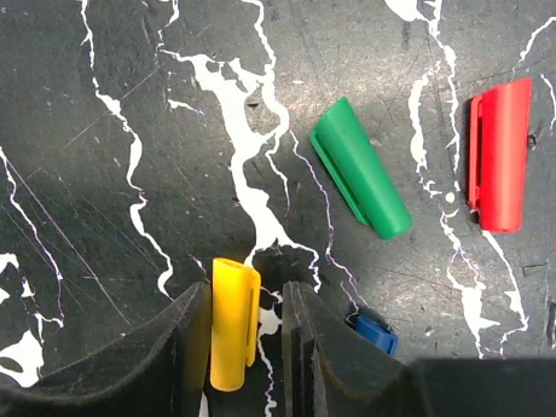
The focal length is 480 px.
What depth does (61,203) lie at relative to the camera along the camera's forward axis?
154 mm

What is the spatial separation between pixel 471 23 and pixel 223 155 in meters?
0.081

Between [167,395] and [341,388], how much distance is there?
0.025m

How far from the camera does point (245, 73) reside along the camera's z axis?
0.476ft

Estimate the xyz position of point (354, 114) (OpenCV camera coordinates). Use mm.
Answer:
(22, -27, 137)

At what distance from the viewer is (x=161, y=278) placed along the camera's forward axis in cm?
15.4

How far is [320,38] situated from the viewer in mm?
142

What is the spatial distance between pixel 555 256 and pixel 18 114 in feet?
0.568

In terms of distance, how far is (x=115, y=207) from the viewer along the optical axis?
0.153m

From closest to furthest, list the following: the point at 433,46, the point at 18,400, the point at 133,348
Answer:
the point at 18,400 < the point at 133,348 < the point at 433,46

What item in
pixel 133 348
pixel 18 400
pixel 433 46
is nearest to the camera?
pixel 18 400

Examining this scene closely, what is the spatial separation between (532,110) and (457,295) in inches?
2.31

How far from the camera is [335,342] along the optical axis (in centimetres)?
9.3

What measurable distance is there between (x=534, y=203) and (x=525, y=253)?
1.5 cm

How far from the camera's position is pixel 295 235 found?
0.149 m

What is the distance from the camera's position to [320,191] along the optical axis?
14.7 cm

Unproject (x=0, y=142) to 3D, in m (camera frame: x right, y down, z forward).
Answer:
(-0.090, -0.021, 0.153)

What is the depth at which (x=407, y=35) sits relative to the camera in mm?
140

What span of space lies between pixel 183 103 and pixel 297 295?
0.225ft

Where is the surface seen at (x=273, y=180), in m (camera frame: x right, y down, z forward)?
(-0.001, -0.008, 0.148)

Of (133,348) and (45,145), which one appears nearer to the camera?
(133,348)

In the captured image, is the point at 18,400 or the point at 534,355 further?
the point at 534,355
